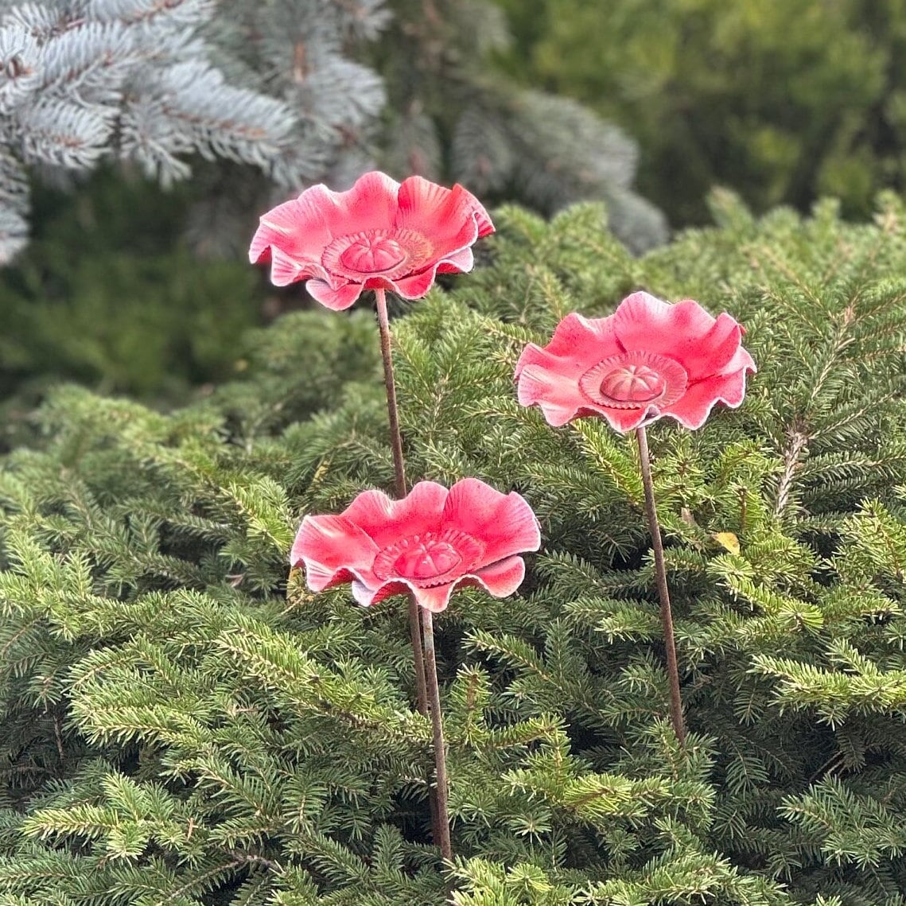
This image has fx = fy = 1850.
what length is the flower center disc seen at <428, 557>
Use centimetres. Approx. 4.7 cm
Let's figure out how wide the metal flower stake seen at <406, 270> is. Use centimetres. Approx. 9.1 cm
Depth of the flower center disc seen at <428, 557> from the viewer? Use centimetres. Approx. 78.8 cm
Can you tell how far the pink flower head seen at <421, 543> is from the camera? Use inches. Approx. 31.8 in
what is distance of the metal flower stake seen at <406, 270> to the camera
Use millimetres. Approx. 843 mm
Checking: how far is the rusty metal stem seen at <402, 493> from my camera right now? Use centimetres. Approx. 86.5 cm
